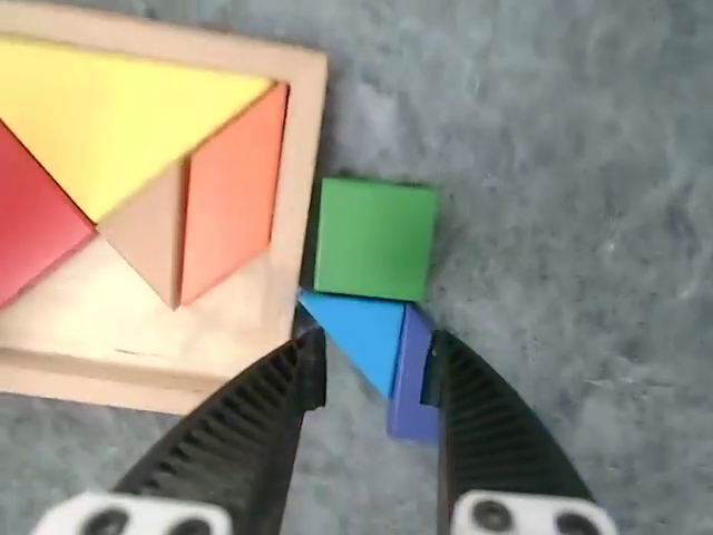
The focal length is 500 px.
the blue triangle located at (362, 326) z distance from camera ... 0.16 m
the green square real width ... 0.04 m
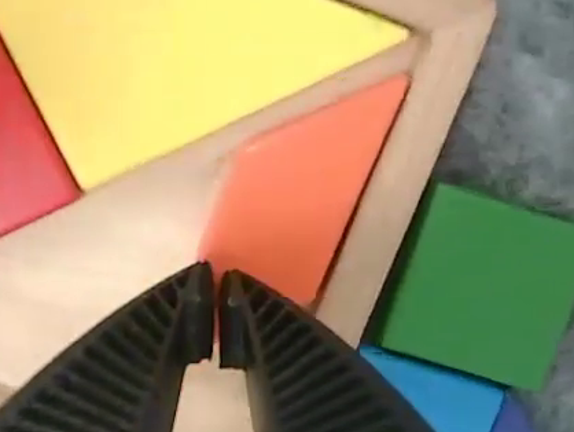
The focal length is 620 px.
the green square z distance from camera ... 0.13 m
